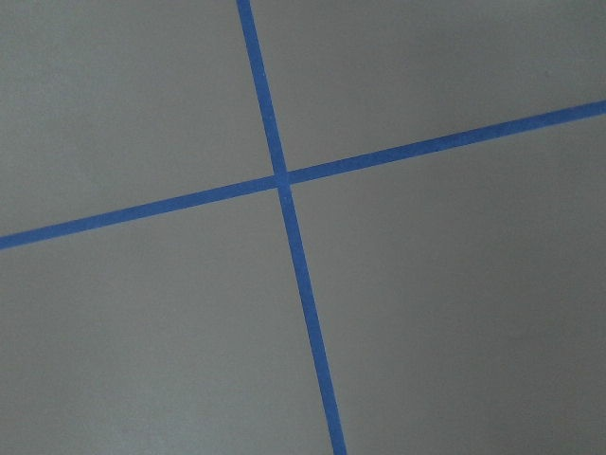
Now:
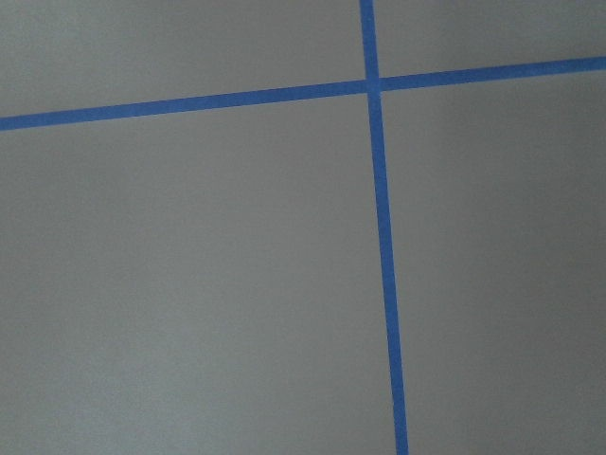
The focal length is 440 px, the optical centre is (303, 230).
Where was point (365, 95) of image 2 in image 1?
[275, 189]
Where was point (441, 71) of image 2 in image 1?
[348, 157]
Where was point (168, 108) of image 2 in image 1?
[86, 225]
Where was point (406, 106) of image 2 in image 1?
[318, 196]
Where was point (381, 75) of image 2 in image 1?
[288, 169]
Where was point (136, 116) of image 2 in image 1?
[57, 236]
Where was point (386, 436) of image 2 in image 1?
out of view
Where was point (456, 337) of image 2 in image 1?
[406, 430]
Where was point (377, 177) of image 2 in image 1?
[299, 269]
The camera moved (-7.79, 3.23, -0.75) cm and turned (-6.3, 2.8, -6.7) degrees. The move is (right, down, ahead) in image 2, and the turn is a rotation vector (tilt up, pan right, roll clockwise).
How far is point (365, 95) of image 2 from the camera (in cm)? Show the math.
Same point in image 1: (275, 189)
Lens distortion: small
Corrected for the turn = (275, 189) rotated by (6.3, -2.8, 6.7) degrees = (261, 135)
Disparity in x = 261 - 365 = -104 px
Pixels from centre = 261 - 303 = -42 px
Depth = (focal length * move right - pixels from centre * move ahead) / disparity = (440 * (-7.79) - (-42) * (-0.75)) / (-104) = (-3427.6 - 31.5) / (-104) = -3459.1 / (-104) = 33.3 cm
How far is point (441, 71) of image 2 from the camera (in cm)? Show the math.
Same point in image 1: (348, 157)
Lens distortion: small
Corrected for the turn = (348, 157) rotated by (6.3, -2.8, 6.7) degrees = (338, 111)
Disparity in x = 338 - 441 = -103 px
Pixels from centre = 338 - 303 = 35 px
Depth = (focal length * move right - pixels from centre * move ahead) / disparity = (440 * (-7.79) - 35 * (-0.75)) / (-103) = (-3427.6 - (-26.25)) / (-103) = -3401.35 / (-103) = 33.0 cm
